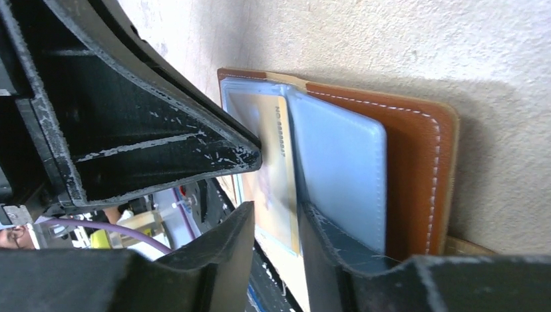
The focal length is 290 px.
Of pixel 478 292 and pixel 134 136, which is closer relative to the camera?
pixel 478 292

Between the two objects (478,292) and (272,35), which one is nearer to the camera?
(478,292)

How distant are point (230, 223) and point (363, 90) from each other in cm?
6.6

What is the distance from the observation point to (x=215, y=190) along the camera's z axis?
286mm

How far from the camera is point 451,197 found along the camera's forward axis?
8.3 cm

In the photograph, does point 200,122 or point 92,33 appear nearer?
point 92,33

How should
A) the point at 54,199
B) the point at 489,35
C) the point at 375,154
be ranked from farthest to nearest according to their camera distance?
the point at 54,199 → the point at 375,154 → the point at 489,35

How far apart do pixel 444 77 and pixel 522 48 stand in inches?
0.68

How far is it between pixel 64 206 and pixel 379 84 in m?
0.132

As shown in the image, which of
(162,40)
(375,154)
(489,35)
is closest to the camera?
(489,35)

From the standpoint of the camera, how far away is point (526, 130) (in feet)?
0.210

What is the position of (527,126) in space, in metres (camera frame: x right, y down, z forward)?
(0.057, -0.007, 0.063)

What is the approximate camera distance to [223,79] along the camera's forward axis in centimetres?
17.5

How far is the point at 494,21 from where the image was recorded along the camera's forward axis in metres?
0.063

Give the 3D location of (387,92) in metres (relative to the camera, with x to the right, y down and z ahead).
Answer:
(0.036, -0.020, 0.092)

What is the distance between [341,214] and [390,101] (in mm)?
51

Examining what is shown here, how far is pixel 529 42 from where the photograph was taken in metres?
0.059

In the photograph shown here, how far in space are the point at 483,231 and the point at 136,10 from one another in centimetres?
41.6

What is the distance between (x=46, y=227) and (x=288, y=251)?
1209 millimetres

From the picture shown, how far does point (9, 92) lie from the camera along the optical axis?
92 millimetres

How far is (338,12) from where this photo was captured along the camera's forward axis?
0.099 meters

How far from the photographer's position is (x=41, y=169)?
4.39 inches

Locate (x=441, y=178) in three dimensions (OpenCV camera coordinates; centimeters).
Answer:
(4.6, 0.6, 7.9)
